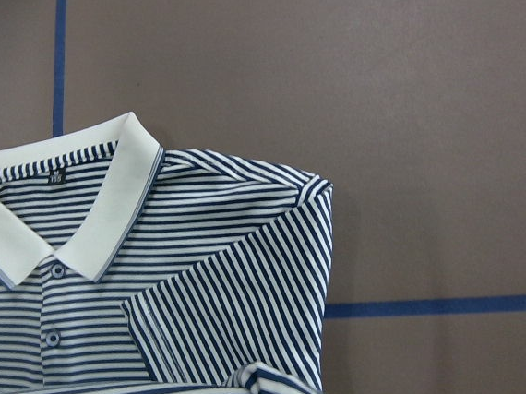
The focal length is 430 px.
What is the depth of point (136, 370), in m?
0.300
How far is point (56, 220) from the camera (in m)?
0.341
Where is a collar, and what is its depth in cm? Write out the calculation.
Pixel: (12, 248)
Edge pixels: (45, 141), (84, 276)
Size in pixels = sqrt((84 - 45)**2 + (276 - 141)**2) = 141 px
Real size ~ 11.8 cm
Depth = focal length * real size / size in pixels = 430 * 11.8 / 141 = 36.0 cm
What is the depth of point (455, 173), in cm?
28.8
